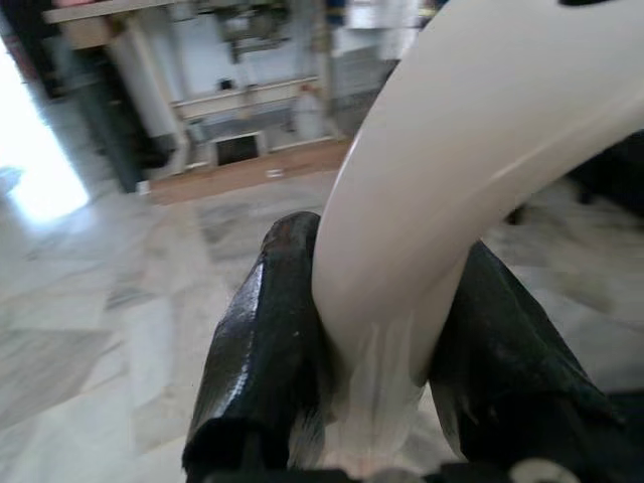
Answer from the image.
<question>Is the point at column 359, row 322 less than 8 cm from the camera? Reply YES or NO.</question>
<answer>YES</answer>
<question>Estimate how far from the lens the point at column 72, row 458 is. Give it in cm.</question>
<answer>85.0 cm</answer>
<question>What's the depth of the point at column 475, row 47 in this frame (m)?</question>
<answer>0.064 m</answer>
